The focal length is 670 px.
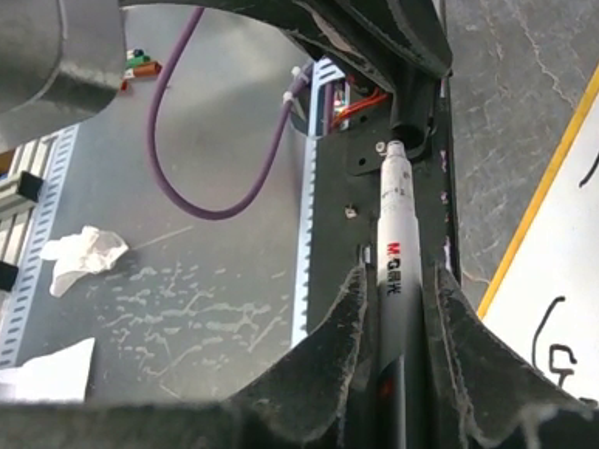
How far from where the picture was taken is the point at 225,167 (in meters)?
0.62

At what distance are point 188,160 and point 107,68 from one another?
59.5 centimetres

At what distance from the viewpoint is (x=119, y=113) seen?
77.7cm

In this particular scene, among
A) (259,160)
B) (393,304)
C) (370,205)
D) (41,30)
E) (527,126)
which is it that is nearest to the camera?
(41,30)

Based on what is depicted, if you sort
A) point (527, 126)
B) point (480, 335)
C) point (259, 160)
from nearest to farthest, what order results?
point (480, 335) < point (527, 126) < point (259, 160)

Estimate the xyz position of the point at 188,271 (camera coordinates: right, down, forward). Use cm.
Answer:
(-9.1, 4.0, 59.3)

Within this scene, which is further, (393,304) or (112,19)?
(393,304)

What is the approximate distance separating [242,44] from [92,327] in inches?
12.07

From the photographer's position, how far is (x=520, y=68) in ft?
1.51

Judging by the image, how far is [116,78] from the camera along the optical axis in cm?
8.0

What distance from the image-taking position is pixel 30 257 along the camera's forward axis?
0.76 metres

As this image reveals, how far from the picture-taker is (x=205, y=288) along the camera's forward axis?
1.870ft

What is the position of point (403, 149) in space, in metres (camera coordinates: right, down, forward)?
(0.029, -0.021, 0.181)

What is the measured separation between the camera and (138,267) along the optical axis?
2.092 feet

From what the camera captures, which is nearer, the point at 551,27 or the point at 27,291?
the point at 551,27

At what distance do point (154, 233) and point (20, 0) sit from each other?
586 mm

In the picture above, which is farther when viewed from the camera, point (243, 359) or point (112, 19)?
point (243, 359)

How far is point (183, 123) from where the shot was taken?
697 millimetres

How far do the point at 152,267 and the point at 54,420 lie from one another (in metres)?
0.60

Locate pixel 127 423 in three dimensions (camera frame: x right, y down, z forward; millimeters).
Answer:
(-9, 10, 37)

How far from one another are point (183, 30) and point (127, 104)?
0.336 feet

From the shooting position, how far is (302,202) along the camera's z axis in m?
0.54
